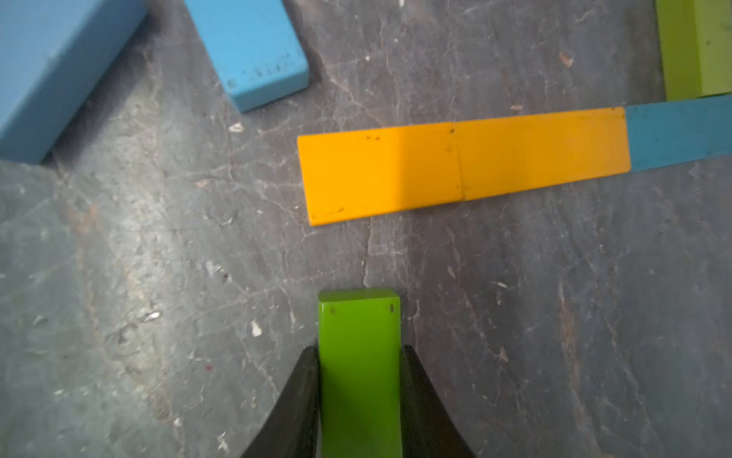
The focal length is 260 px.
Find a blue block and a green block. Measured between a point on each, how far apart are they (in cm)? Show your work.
Blue block: pixel (245, 29), depth: about 8.4 cm
Green block: pixel (359, 337), depth: about 8.5 cm
Difference in the image plane: about 10.2 cm
Depth difference = 8.5 - 8.4 = 0.1 cm
Distance = sqrt(difference in the image plane^2 + depth difference^2) = sqrt(10.2^2 + 0.1^2) = 10.2 cm
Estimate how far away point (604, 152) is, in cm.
11.7
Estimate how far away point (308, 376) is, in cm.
7.8
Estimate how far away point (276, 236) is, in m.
0.099
